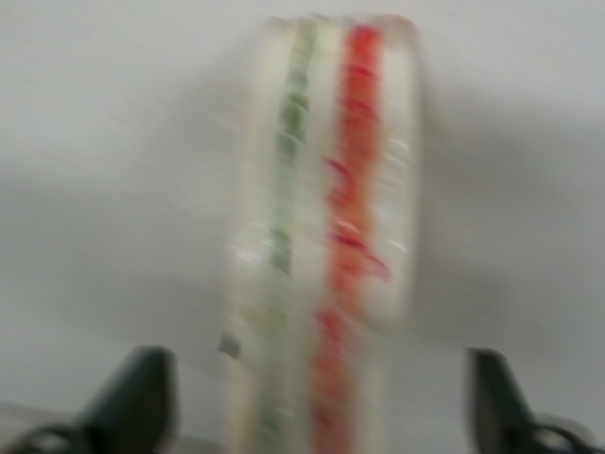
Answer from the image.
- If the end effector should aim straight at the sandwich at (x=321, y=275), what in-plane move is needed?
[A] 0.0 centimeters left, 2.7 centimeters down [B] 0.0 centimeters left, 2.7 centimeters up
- [B] 0.0 centimeters left, 2.7 centimeters up
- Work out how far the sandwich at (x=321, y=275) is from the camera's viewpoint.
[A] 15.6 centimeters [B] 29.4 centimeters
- [A] 15.6 centimeters
